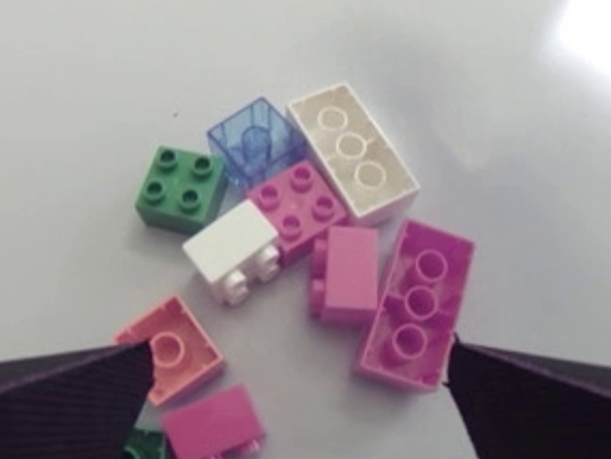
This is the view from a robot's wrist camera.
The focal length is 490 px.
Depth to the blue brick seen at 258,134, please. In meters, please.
0.210 meters.
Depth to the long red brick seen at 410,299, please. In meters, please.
0.187 meters.
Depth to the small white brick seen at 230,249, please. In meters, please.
0.178 meters.
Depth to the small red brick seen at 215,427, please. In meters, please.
0.152 meters.
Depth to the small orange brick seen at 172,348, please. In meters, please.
0.176 meters.
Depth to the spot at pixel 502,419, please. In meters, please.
0.081 meters.
